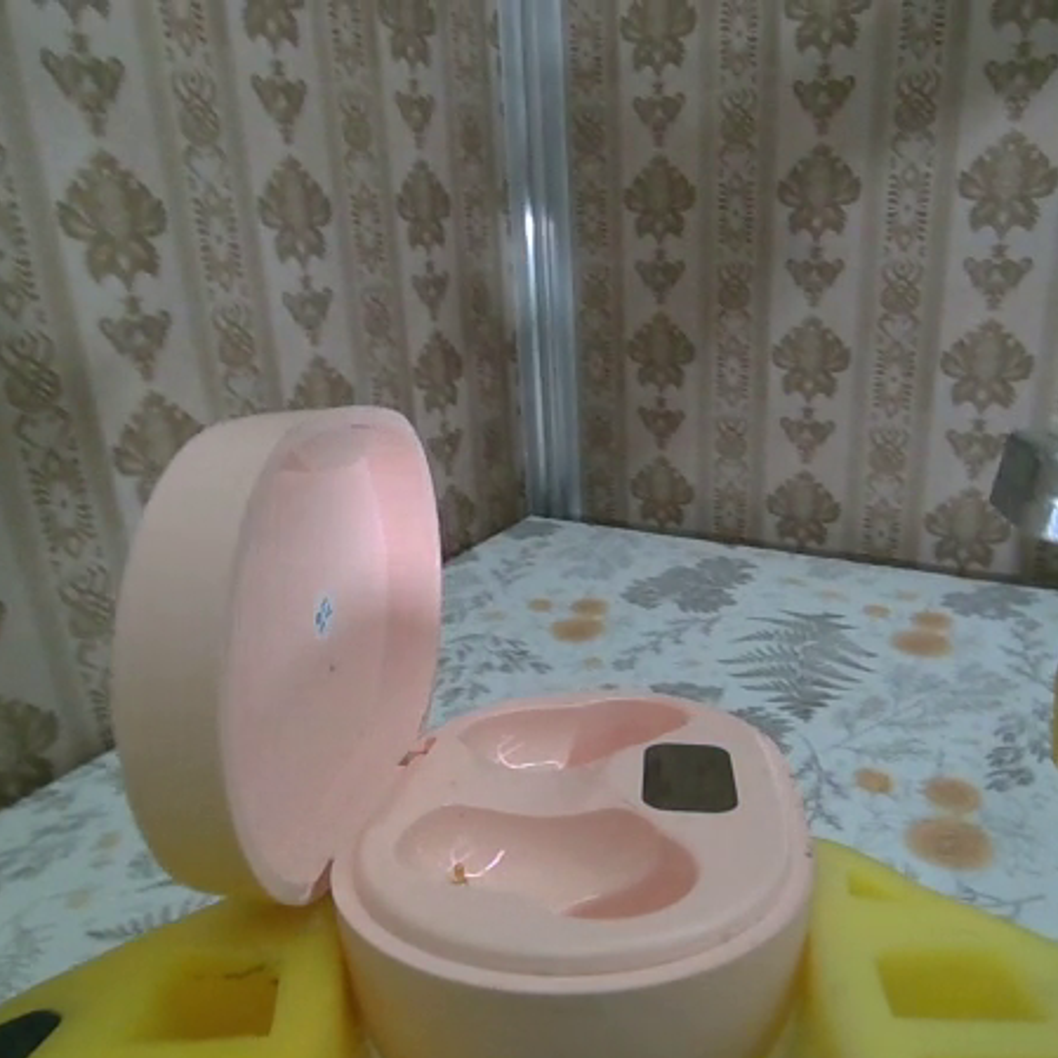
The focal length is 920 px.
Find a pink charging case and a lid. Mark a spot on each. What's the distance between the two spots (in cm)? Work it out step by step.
Pink charging case: at (566, 877), depth ≈ 7.1 cm
Lid: at (279, 599), depth ≈ 7.9 cm
Difference in the image plane ≈ 3.3 cm
Depth difference = 7.9 − 7.1 = 0.8 cm
Total distance = √(difference in the image plane² + depth difference²) = √(3.3² + 0.8²) = 3.4 cm
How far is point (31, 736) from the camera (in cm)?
51.6
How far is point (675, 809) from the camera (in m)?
0.08
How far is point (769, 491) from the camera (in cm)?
85.0
